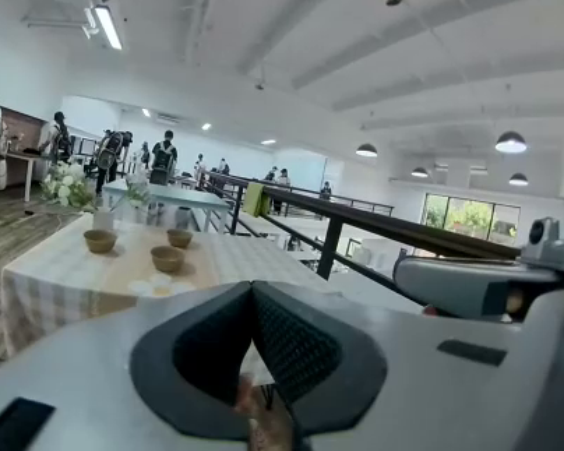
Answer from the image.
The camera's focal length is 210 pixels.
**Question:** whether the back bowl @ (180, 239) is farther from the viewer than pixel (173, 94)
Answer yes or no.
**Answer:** No

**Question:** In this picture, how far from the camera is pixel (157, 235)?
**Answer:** Pixel (157, 235) lies at roughly 81.1 centimeters from the camera.

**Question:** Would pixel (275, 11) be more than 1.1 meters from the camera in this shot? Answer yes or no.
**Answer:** Yes

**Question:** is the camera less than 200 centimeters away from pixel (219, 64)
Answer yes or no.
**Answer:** No

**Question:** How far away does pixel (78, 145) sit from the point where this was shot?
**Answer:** Pixel (78, 145) has a depth from the camera of 334.5 centimeters.

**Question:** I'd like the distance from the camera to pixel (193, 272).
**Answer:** The estimated depth of pixel (193, 272) from the camera is 62.2 centimeters.

